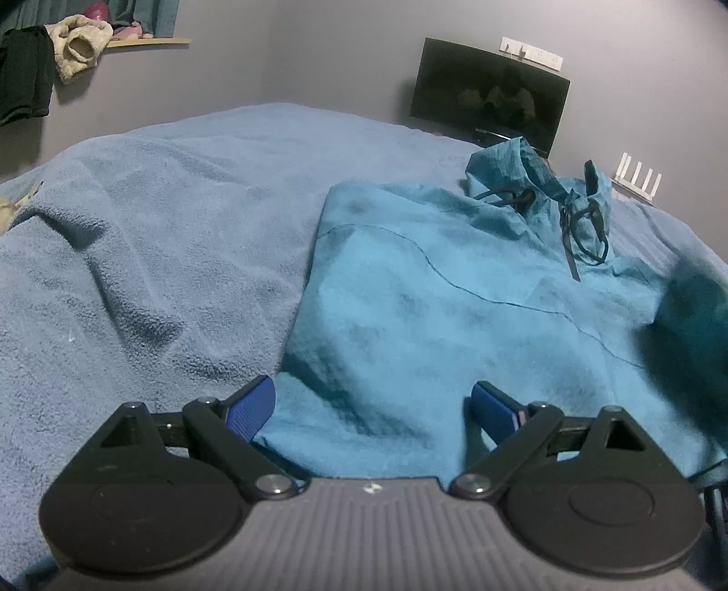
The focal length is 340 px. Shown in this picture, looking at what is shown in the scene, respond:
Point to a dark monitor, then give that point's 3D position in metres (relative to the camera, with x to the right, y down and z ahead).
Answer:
(492, 95), at (0.671, -1.110, 1.477)

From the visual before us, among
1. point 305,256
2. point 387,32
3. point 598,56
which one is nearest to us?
point 305,256

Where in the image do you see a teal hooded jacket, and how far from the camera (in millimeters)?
(432,291), 227 millimeters

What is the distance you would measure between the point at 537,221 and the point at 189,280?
0.408m

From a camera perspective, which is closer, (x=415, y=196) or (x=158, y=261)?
(x=158, y=261)

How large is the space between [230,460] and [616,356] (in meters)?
0.305

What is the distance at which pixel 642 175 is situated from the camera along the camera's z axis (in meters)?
1.409

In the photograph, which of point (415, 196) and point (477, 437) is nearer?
point (477, 437)

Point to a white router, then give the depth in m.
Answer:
(634, 187), 1.429 m

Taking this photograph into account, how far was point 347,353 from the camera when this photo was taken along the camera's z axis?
15.6cm

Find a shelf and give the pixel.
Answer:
(145, 42)

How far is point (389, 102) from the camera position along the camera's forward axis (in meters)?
1.891

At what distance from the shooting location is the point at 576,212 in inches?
15.54

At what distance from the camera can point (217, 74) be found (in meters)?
1.690

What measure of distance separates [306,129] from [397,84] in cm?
156.7

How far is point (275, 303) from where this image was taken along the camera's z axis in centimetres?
21.3

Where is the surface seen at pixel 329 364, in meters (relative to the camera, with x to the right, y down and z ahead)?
(-0.017, 0.028, 0.154)

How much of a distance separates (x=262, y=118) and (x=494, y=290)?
0.726 m

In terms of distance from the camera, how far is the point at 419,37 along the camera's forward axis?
159.9cm

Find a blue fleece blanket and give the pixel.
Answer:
(159, 227)

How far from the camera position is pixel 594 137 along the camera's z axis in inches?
57.94

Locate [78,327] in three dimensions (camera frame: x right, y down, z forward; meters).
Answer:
(-0.150, 0.013, 0.129)
